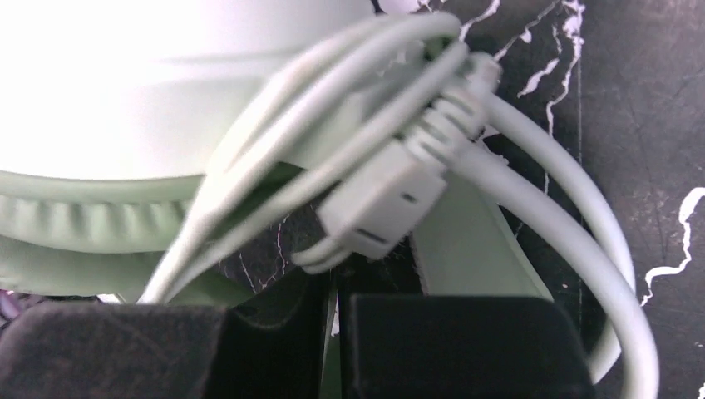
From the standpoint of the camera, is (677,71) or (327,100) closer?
(327,100)

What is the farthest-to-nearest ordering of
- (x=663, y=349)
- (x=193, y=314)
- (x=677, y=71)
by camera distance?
(x=663, y=349)
(x=677, y=71)
(x=193, y=314)

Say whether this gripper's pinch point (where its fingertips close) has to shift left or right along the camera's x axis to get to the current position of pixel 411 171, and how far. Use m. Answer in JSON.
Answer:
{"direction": "right", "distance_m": 0.019}

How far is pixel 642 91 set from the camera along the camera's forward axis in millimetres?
88

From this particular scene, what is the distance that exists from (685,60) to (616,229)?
0.043 metres

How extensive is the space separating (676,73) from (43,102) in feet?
0.439

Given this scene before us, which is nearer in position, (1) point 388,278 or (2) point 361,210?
(2) point 361,210

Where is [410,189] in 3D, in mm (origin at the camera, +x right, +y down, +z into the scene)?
(11, -3, 69)

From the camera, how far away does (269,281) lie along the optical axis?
0.189 m

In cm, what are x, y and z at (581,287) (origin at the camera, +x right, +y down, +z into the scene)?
(7.3, 2.7, 11.3)

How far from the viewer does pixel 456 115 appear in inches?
2.77

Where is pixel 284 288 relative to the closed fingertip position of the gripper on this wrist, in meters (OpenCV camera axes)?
(-0.009, 0.004, -0.059)

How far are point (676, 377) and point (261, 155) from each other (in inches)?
5.52

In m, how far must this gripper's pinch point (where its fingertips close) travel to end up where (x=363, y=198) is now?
0.083

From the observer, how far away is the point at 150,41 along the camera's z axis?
0.064 meters

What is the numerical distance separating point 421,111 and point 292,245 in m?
0.114

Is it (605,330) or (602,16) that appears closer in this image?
(602,16)

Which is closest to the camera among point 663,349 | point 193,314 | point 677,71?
point 193,314

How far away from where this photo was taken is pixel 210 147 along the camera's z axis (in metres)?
0.067

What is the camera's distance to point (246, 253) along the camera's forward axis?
188 millimetres

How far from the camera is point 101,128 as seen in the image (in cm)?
6.4

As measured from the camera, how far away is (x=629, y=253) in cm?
10.0

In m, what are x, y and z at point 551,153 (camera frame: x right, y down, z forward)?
(0.053, -0.013, 0.096)

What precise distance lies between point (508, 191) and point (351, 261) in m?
0.051

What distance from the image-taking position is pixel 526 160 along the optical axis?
106 mm

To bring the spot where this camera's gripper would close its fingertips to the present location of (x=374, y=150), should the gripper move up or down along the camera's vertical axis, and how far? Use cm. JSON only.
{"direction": "up", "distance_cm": 2.8}

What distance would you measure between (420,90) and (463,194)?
0.128 feet
